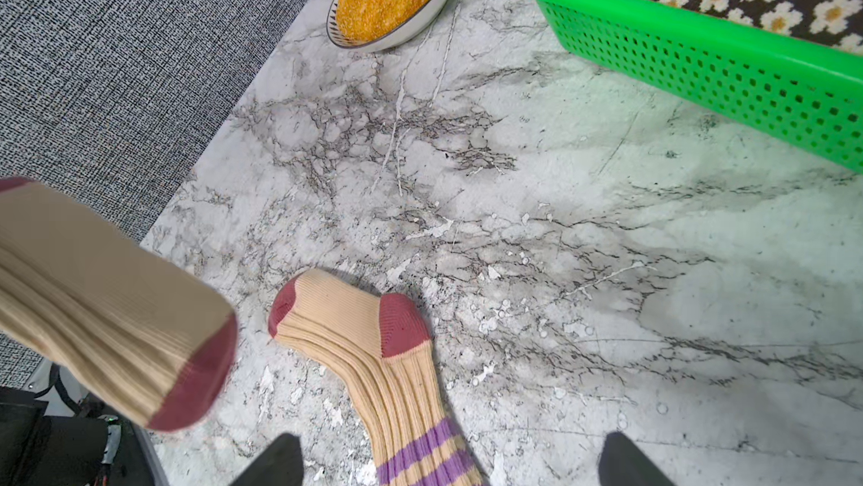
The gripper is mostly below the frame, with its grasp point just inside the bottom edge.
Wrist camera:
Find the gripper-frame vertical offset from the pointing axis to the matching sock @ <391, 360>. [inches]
4.7 down
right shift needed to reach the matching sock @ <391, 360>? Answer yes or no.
No.
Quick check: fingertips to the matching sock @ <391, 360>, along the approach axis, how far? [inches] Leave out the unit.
6.4
